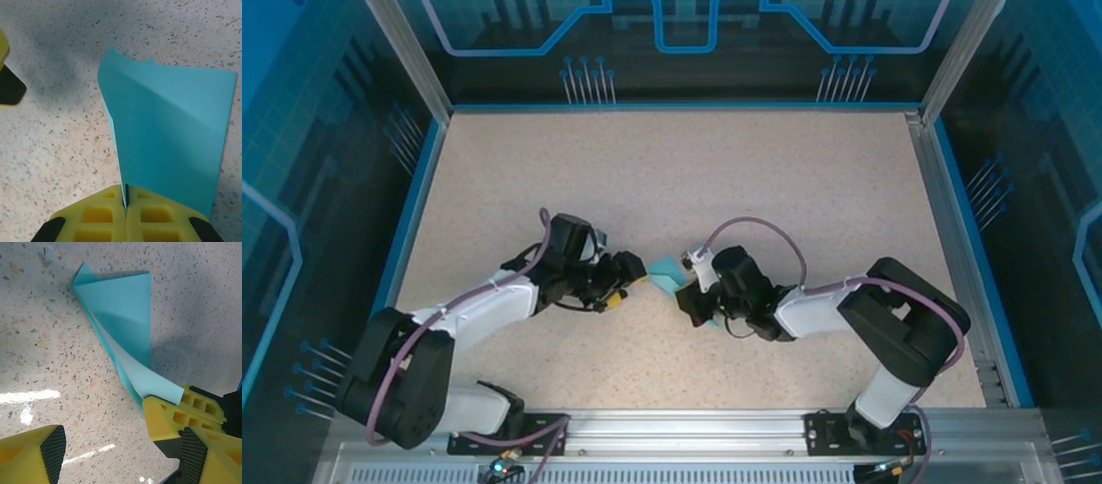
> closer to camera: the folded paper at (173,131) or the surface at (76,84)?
The folded paper at (173,131) is closest.
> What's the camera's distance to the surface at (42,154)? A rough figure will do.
It's 165 mm away.
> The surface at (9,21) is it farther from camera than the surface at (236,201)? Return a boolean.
True
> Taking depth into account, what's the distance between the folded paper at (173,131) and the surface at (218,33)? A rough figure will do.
Roughly 84 mm in a straight line.
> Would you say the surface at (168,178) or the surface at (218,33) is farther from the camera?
The surface at (218,33) is further.
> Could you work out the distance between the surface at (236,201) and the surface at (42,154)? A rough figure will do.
My estimate is 142 mm.
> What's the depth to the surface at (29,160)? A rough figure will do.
It's about 168 mm away.
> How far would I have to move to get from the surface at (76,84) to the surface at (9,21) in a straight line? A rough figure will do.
The distance is about 199 mm.
